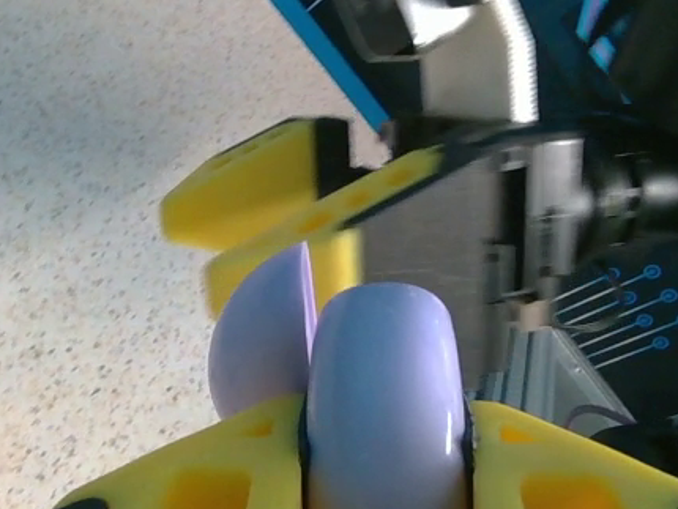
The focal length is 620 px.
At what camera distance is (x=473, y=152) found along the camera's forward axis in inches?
5.59

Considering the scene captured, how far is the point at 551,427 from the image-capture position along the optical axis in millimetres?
77

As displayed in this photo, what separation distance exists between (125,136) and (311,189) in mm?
195

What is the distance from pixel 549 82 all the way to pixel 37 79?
448 millimetres

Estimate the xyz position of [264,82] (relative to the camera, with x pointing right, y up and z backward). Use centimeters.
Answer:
(-6.1, 14.0, -49.7)

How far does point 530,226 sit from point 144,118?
29.5 centimetres

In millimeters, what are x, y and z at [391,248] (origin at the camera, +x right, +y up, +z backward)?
(12, 1, -134)

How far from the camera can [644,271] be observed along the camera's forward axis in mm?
649

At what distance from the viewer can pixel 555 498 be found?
0.068 m

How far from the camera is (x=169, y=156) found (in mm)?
387

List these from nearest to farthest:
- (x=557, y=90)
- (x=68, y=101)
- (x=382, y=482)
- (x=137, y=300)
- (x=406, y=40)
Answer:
(x=382, y=482) → (x=406, y=40) → (x=137, y=300) → (x=68, y=101) → (x=557, y=90)

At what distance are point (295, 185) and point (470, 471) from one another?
0.514 feet

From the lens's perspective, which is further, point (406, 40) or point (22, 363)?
point (22, 363)

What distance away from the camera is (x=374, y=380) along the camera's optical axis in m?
0.073

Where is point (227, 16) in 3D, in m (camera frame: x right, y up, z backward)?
(-0.091, 0.196, -0.500)

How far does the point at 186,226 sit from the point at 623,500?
0.172 m

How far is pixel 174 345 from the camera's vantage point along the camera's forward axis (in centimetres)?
33.2

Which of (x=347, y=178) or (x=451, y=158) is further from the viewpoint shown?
(x=347, y=178)

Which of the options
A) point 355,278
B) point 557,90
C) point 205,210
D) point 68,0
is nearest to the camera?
point 355,278

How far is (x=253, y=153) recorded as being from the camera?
21.5 centimetres

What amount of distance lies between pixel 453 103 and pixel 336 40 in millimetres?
459

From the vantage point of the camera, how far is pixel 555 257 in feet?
0.551

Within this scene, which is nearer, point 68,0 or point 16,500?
point 16,500
